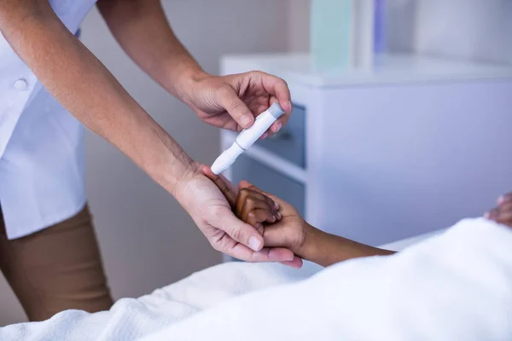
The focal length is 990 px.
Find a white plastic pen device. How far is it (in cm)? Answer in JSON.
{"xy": [247, 138], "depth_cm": 113.9}
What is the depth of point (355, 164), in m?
1.483
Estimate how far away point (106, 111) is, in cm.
107.2
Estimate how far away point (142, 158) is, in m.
1.092
